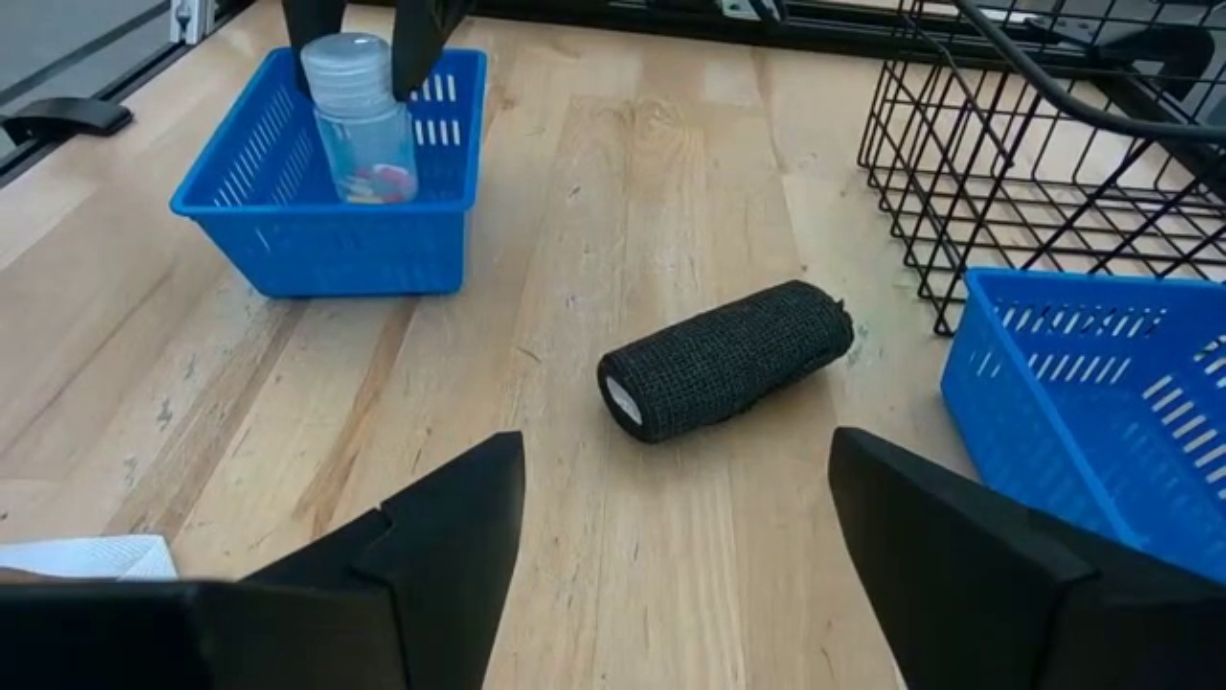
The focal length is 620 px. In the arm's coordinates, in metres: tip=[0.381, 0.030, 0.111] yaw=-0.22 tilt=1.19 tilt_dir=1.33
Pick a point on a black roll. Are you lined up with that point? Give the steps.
Black roll: pixel (692, 374)
Spot straight below the gripper: (630, 681)
Gap right in the image ≈ 0.022 m
Gap up in the image ≈ 0.094 m
Image right, in the arm's axes = (cos(yaw), sin(yaw)) = (cos(-0.22), sin(-0.22)) = (0.976, -0.218)
Image up, in the arm's axes = (-sin(yaw), cos(yaw)) = (0.218, 0.976)
Move = gap right × image right + gap up × image up = 0.022 × (0.976, -0.218) + 0.094 × (0.218, 0.976) = (0.042, 0.087) m
Target = tip + move = (0.381, 0.030) + (0.042, 0.087) = (0.423, 0.117) m
Distance to move = √(0.042² + 0.087²) = 0.097 m
Lined up (within 0.02 m)? 0.097 ≥ 0.02, so no
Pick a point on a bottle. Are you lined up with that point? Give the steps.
Bottle: pixel (364, 121)
Spot straight below the gripper: (630, 681)
Gap right in the image ≈ -0.107 m
Gap up in the image ≈ 0.165 m
Image right, in the arm's axes = (cos(yaw), sin(yaw)) = (cos(-0.22), sin(-0.22)) = (0.976, -0.218)
Image up, in the arm's axes = (-sin(yaw), cos(yaw)) = (0.218, 0.976)
Move = gap right × image right + gap up × image up = -0.107 × (0.976, -0.218) + 0.165 × (0.218, 0.976) = (-0.068, 0.184) m
Target = tip + move = (0.381, 0.030) + (-0.068, 0.184) = (0.313, 0.214) m
Distance to move = √((-0.068)² + 0.184²) = 0.196 m
Lined up (within 0.02 m)? 0.196 ≥ 0.02, so no
